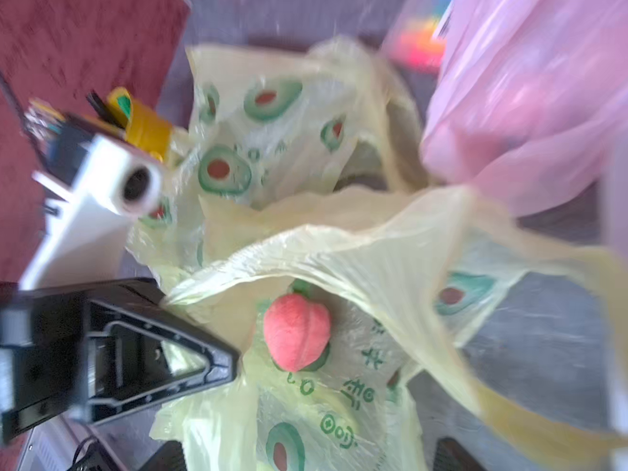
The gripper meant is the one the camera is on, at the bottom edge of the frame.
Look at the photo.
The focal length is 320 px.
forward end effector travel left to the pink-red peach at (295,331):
6.2 inches
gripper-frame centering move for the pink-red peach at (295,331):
left 0.3 inches; down 2.6 inches
